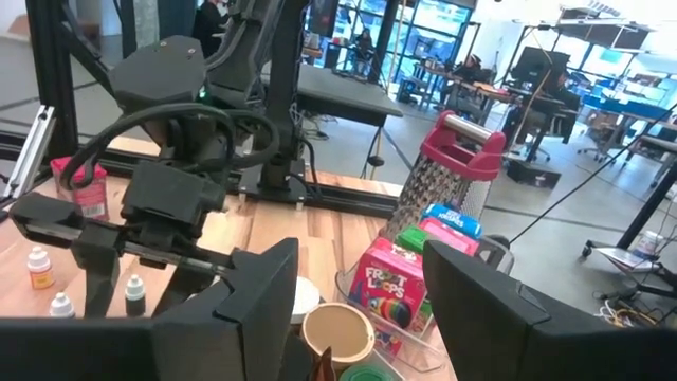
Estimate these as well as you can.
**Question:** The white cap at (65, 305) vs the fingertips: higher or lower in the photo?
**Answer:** lower

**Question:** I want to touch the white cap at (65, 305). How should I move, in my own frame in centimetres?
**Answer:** left 26.1, down 15.1, forward 16.1

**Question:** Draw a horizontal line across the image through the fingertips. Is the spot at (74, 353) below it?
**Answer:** yes

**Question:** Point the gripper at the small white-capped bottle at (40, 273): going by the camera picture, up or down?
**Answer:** down

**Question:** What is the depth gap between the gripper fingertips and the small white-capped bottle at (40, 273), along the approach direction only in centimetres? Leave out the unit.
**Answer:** 21.0

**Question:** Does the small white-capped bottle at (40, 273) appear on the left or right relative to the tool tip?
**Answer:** left

